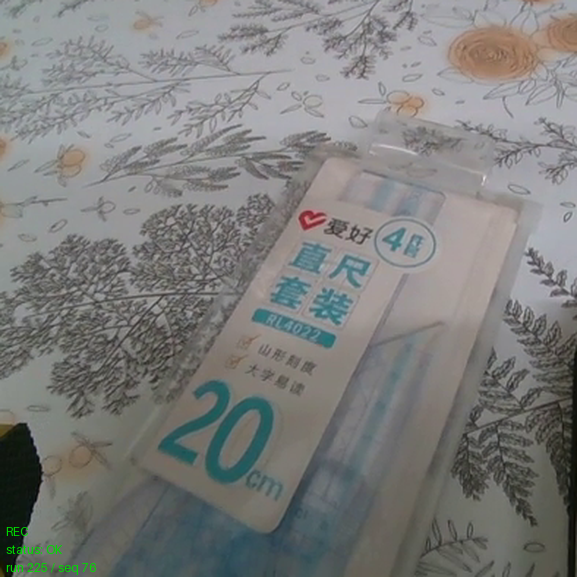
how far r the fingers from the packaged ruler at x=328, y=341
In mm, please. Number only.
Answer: 87
